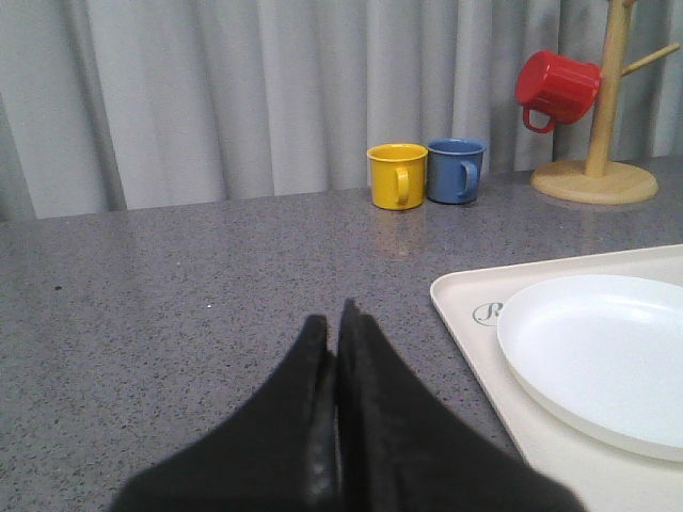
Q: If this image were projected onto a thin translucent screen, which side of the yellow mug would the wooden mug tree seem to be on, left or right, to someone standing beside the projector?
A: right
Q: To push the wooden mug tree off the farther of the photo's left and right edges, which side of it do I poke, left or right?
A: right
